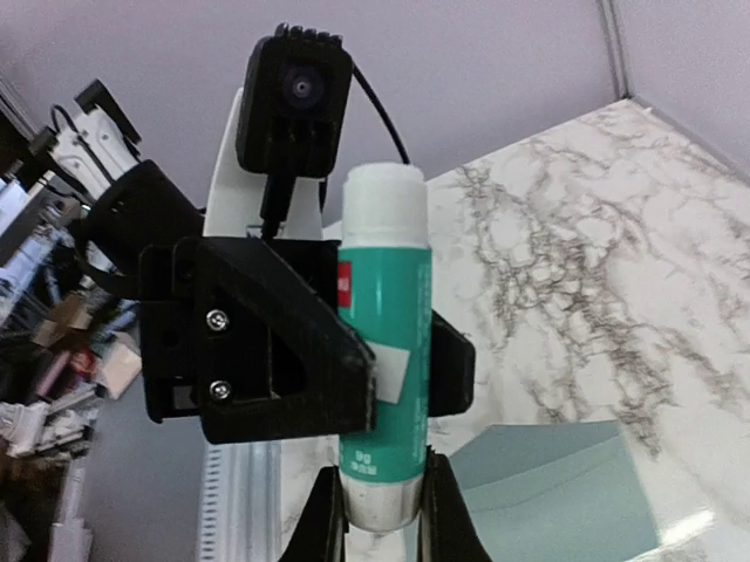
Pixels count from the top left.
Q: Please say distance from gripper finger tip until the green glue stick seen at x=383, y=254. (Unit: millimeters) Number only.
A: 59
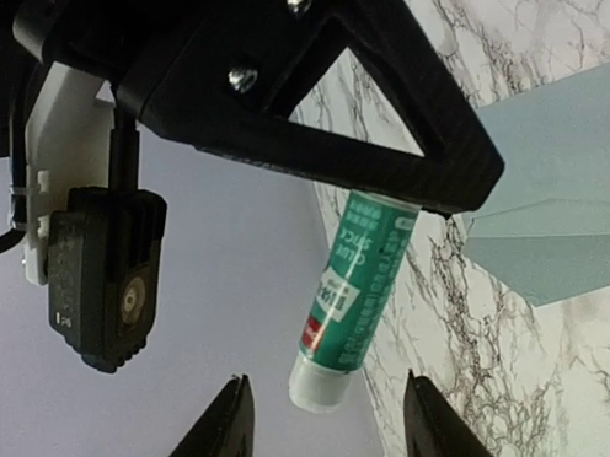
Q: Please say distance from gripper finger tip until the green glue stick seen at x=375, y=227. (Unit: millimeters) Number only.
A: 44
